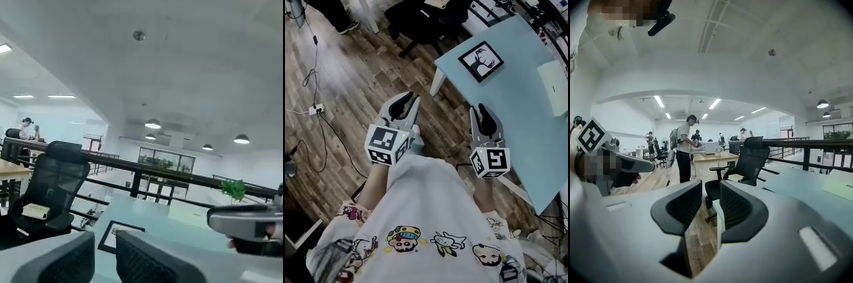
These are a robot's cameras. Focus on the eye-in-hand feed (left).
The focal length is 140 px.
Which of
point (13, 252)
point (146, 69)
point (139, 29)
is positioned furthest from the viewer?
point (146, 69)

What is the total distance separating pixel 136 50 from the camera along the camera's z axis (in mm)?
3182

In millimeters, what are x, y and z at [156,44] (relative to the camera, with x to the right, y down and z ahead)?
(404, -2102, 2974)

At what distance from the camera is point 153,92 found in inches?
186.42

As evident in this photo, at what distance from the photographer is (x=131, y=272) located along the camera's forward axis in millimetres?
71

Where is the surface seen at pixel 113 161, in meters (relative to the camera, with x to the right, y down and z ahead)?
(-0.229, 0.167, 1.183)

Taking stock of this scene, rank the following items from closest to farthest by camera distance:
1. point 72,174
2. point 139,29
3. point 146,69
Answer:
point 72,174, point 139,29, point 146,69

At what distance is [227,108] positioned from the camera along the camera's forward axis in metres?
4.828

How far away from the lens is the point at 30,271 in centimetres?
3.6

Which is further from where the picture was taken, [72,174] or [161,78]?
[161,78]

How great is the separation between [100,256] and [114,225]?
0.662 feet

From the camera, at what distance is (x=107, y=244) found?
374 mm

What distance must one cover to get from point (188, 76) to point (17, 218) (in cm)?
441.5

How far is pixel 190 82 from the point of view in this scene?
4060 mm

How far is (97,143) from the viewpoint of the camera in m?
5.457

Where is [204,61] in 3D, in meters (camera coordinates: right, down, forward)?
(1.491, -1.868, 3.221)

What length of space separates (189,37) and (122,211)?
3.321 m

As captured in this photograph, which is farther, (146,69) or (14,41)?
(146,69)

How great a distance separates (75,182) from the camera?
0.994 meters

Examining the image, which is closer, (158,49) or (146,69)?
(158,49)

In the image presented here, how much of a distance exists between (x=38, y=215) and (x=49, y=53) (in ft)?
7.019

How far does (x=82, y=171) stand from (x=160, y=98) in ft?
14.488

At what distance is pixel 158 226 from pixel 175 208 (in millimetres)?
208
